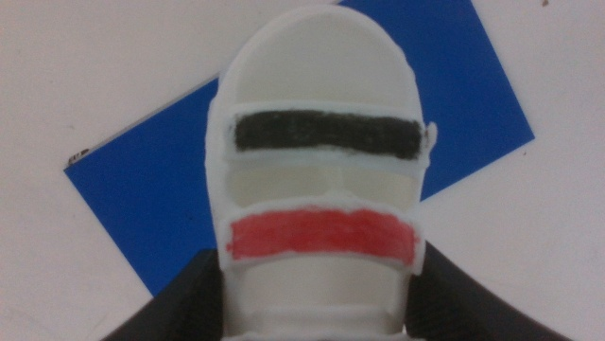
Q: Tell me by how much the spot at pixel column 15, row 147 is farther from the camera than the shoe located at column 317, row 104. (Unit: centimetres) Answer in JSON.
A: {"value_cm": 9.9}
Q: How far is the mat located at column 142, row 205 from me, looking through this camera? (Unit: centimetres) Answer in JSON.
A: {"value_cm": 20.3}
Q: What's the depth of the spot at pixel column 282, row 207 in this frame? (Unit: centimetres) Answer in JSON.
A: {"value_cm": 9.0}
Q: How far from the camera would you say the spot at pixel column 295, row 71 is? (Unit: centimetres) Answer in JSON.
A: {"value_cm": 9.6}
